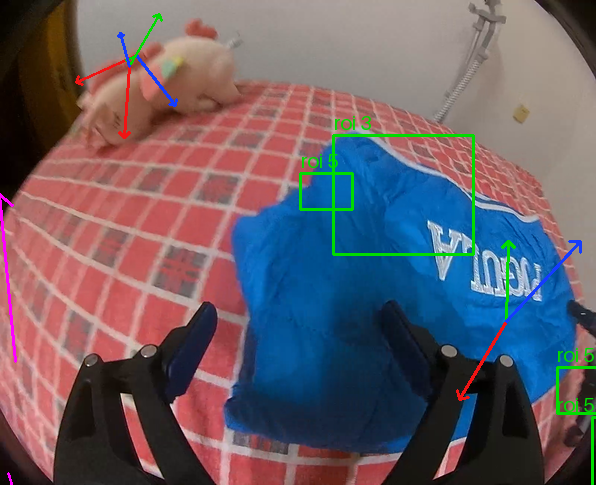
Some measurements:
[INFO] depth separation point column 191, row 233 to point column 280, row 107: 16.0 cm.
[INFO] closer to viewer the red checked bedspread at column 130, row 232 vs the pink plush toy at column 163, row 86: The red checked bedspread.
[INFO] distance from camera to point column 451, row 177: 31.3 cm.
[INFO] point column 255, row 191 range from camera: 23.6 cm.
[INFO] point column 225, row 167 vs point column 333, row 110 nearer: Point column 225, row 167.
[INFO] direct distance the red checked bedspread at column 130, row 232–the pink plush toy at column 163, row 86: 22.7 cm.
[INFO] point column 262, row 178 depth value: 24.9 cm.
